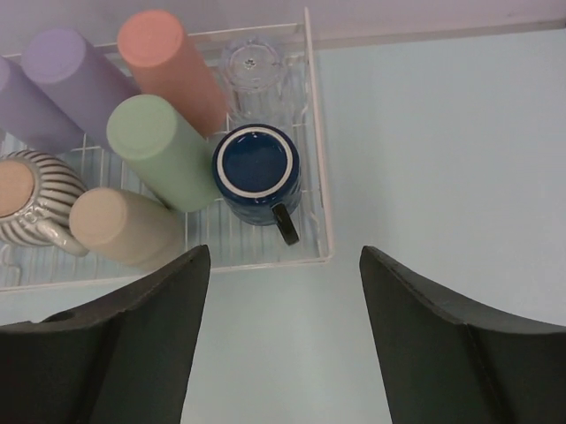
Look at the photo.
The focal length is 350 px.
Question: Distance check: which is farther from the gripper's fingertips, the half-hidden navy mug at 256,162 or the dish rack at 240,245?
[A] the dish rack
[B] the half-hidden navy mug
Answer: [A] the dish rack

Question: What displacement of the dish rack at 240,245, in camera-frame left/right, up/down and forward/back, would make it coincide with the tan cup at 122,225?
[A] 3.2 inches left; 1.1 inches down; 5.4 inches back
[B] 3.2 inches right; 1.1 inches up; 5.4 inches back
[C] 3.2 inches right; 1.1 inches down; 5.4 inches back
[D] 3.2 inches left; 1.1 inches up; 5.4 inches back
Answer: [D] 3.2 inches left; 1.1 inches up; 5.4 inches back

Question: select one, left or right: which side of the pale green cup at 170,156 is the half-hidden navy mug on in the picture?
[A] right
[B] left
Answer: [A] right

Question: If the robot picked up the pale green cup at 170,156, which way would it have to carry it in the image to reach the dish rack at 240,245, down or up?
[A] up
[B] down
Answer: [B] down

